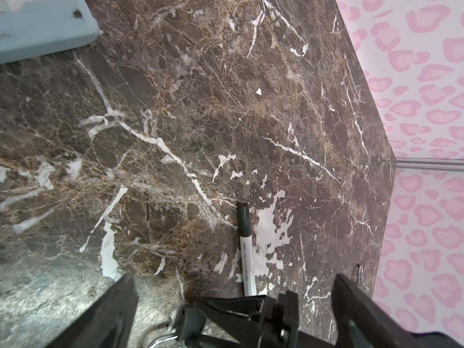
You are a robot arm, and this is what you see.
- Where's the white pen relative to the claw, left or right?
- right
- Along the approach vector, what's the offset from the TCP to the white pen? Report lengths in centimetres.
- About 15.8 centimetres, forward only.
